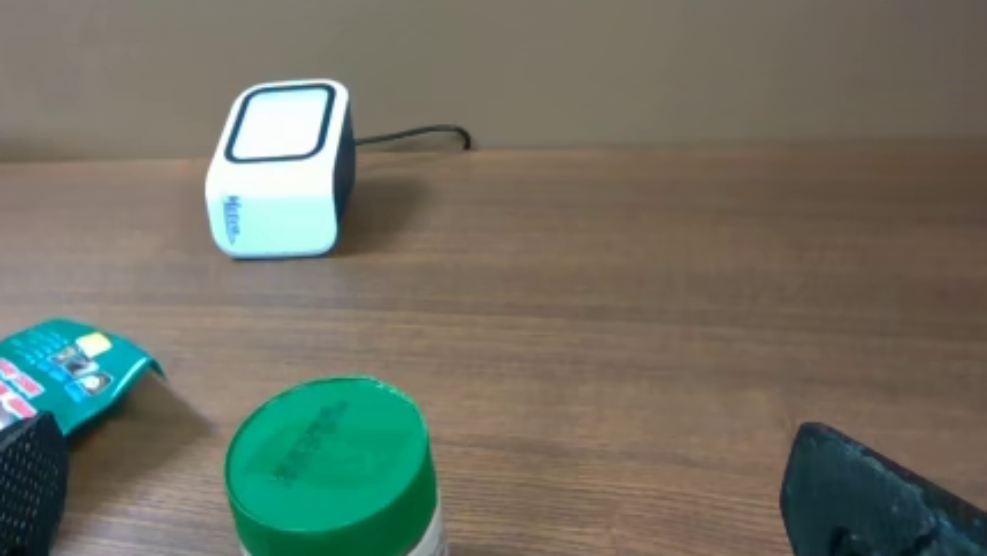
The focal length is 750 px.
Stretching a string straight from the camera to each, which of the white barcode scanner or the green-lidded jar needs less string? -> the green-lidded jar
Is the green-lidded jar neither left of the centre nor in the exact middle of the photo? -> no
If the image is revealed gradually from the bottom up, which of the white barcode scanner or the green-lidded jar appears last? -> the white barcode scanner
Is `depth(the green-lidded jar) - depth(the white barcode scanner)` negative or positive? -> negative
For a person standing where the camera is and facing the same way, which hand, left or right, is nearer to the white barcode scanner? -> left
